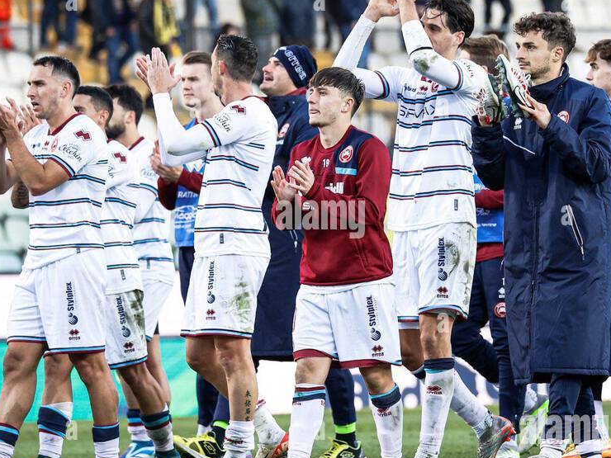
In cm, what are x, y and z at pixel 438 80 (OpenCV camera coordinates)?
(67, -75, 788)

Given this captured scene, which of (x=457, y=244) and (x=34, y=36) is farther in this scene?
(x=34, y=36)

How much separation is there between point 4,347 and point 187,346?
18.3 ft

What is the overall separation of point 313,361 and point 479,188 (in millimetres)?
2285

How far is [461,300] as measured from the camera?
8.03 m

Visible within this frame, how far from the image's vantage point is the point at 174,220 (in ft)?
32.7

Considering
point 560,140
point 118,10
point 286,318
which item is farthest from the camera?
point 118,10

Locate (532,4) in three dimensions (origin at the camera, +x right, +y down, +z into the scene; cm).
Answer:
(300, -296, 2065)

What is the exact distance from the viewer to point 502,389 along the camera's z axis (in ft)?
31.2

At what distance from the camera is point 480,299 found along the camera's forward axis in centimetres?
955

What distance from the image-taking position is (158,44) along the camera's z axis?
1812 centimetres

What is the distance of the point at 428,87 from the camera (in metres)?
8.34

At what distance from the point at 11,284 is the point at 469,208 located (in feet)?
23.2

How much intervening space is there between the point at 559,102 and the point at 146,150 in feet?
10.3

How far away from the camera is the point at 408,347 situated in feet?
28.6

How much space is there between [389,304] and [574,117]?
132cm

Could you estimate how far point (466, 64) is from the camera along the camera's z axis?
8.23 m

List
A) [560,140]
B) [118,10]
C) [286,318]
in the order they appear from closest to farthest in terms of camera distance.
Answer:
[560,140], [286,318], [118,10]

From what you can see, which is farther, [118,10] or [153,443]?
[118,10]

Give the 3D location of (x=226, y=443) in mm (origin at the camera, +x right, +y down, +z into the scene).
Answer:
(-422, 1149, 8369)

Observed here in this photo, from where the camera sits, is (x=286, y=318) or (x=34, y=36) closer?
(x=286, y=318)

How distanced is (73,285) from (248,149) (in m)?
1.19

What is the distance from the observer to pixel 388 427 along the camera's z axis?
795 centimetres
